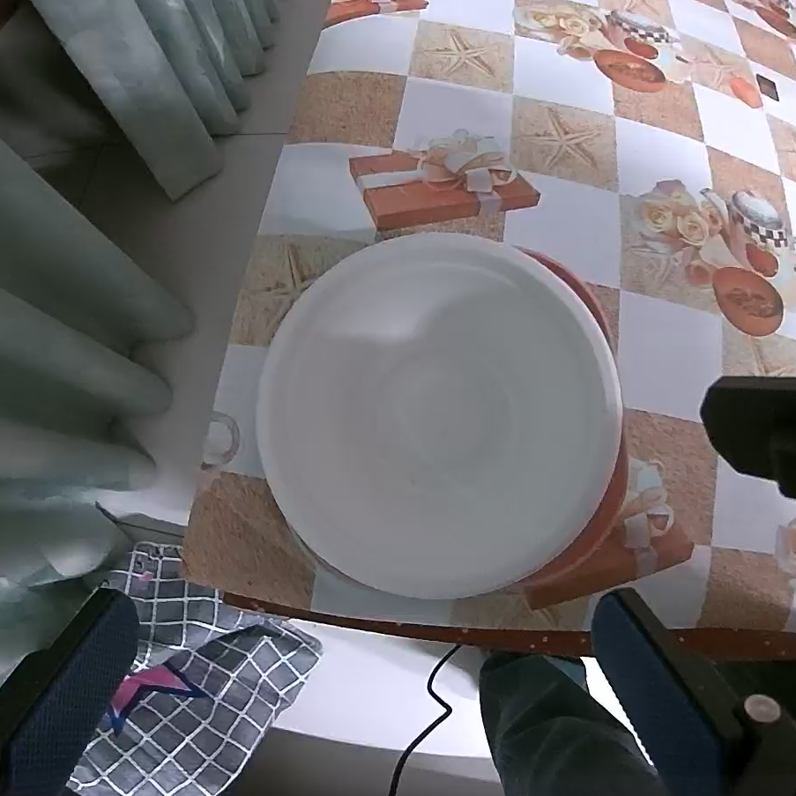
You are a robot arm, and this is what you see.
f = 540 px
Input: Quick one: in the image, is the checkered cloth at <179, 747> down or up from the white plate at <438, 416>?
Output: Down
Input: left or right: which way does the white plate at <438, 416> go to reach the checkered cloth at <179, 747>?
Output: Left
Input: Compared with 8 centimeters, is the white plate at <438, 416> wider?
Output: Yes
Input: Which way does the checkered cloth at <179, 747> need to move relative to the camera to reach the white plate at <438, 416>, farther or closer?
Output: Closer
